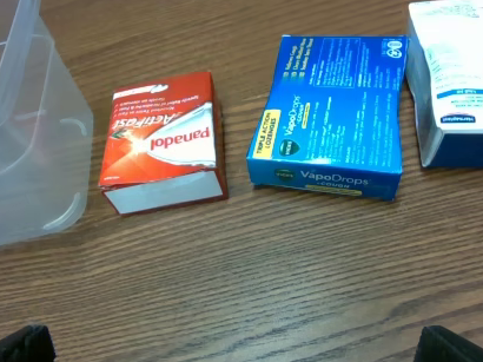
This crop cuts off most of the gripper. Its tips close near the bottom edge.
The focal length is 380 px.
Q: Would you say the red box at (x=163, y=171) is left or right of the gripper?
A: Left.
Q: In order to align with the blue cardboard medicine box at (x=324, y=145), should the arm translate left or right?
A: Right.
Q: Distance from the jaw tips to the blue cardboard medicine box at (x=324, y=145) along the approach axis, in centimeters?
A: 12.6 centimeters.
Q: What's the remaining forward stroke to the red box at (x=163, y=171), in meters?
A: 0.132 meters.
